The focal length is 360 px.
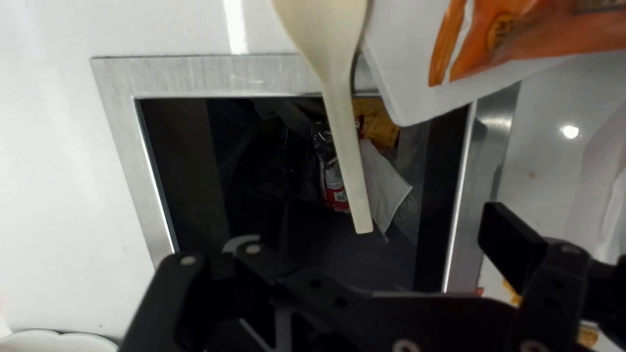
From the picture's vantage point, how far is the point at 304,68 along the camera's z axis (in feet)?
0.507

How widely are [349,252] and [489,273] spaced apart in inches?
12.62

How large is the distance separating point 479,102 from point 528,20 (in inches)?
1.86

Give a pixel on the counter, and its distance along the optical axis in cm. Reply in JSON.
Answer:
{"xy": [43, 122], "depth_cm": 17.9}

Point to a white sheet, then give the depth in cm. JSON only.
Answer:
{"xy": [401, 93], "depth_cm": 15.5}

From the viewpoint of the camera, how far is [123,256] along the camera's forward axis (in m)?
0.213

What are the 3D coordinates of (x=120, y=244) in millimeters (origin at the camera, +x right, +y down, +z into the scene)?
(-114, 39, 209)

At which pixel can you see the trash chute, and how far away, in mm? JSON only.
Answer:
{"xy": [195, 76], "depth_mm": 160}

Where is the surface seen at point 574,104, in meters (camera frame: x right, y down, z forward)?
(0.110, -0.031, 0.152)

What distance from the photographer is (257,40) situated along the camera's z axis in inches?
6.01

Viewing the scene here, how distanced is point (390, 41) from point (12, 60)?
172 millimetres

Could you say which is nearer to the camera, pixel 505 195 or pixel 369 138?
pixel 505 195

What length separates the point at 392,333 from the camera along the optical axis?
73mm

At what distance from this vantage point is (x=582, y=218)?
0.174m

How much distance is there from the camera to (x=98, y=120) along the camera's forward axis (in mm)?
176

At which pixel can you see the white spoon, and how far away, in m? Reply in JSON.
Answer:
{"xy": [342, 93], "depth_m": 0.158}

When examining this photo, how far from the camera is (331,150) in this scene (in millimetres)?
455

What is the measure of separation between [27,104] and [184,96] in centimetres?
8.2

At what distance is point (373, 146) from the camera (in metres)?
0.503

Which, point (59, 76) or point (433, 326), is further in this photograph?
point (59, 76)

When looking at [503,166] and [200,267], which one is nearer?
[200,267]
